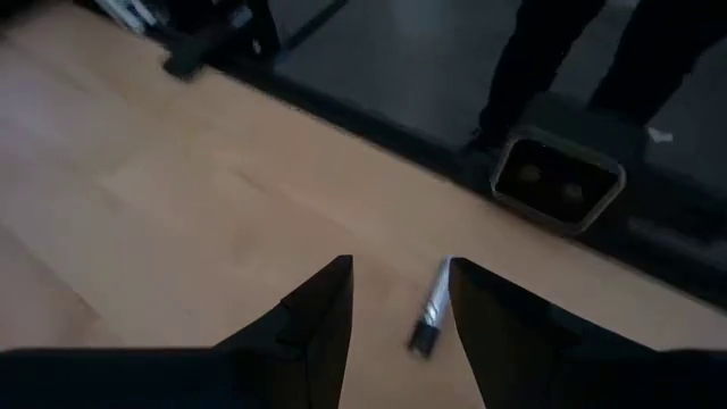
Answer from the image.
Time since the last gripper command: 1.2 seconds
> How far from the spot at (328, 307) is the loose battery at (429, 307)? Report lengths in cm.
About 9.7 cm.
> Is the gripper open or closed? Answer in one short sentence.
The gripper is open.
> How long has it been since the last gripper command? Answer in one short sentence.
It has been 1.2 seconds.
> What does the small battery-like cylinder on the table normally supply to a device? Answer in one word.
Power
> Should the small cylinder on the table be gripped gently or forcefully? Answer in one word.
Gently
> Which of the spot at (230, 153) and the loose battery at (429, 307) is the camera farther from?
The spot at (230, 153).
